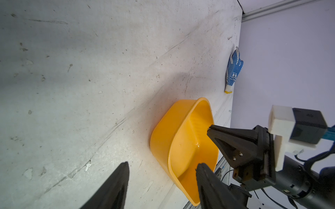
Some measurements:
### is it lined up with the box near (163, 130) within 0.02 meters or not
nope

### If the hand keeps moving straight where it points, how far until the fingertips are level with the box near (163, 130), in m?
around 0.108 meters

